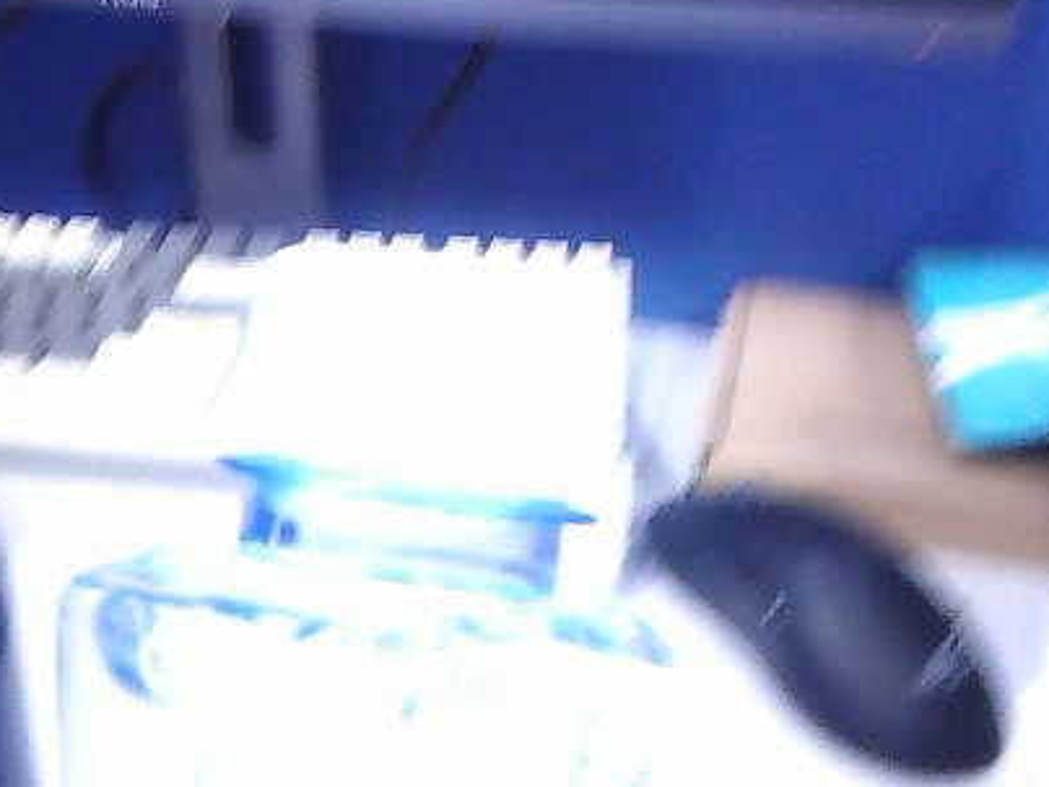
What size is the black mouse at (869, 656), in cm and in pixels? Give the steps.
Actual span ≈ 10.4 cm
Edge pixels: (719, 497), (978, 771)
Span in the image = sqrt((978 - 719)^2 + (771 - 497)^2) = 377 px
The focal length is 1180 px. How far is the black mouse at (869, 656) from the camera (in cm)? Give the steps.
Distance from the camera = focal length * actual span / span in the image = 1180 * 10.4 / 377 = 32.6 cm
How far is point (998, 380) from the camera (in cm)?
41.6
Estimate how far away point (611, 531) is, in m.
0.381
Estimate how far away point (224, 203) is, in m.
0.580
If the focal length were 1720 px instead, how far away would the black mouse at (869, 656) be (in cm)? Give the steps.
Distance from the camera = focal length * actual span / span in the image = 1720 * 10.4 / 377 = 47.4 cm
